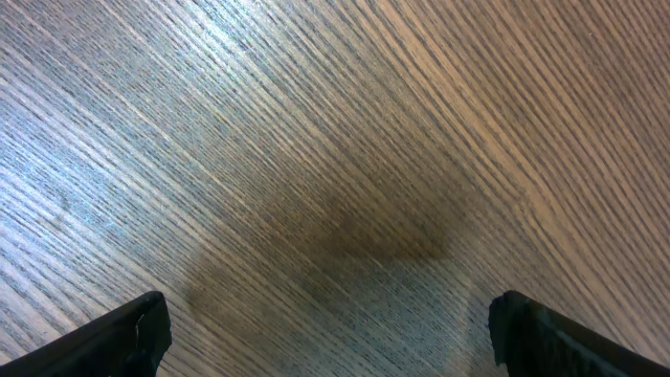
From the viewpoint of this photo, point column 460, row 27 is 10.4cm away.
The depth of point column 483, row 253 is 11.6cm.
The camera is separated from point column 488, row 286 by 11.8cm.
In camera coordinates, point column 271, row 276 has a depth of 10.9cm.
